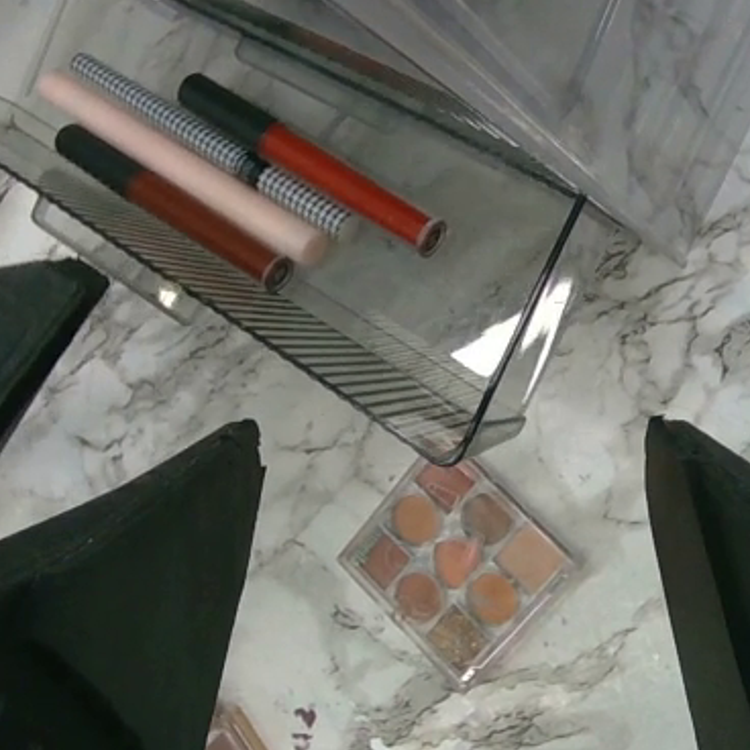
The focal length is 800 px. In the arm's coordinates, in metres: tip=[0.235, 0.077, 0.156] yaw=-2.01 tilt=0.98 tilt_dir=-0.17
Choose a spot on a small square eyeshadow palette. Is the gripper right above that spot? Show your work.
Small square eyeshadow palette: at (455, 581)
Spot straight below the gripper: (625, 414)
Offset right in the picture ≈ -0.065 m
Offset up in the picture ≈ -0.061 m
Picture right, in the arm's axes = (cos(yaw), sin(yaw)) = (cos(-2.01), sin(-2.01)) = (-0.425, -0.905)
Picture up, in the arm's axes = (-sin(yaw), cos(yaw)) = (0.905, -0.425)
Move = offset right × picture right + offset up × picture up = -0.065 × (-0.425, -0.905) + (-0.061) × (0.905, -0.425) = (-0.028, 0.085) m
Goal = tip + move = (0.235, 0.077) + (-0.028, 0.085) = (0.207, 0.162) m
Distance to move = √((-0.028)² + 0.085²) = 0.089 m
Lined up (within 0.02 m)? 0.089 ≥ 0.02, so no
